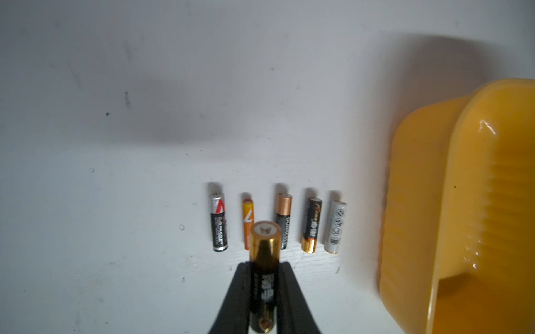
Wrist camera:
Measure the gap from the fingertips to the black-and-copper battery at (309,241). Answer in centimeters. 9.7 cm
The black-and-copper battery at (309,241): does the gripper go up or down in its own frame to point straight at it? down
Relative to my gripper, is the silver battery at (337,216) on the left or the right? right
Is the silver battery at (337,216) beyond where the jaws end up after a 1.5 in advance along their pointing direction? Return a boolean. true
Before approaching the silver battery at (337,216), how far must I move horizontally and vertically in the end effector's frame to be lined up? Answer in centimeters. right 7.0 cm, down 3.7 cm
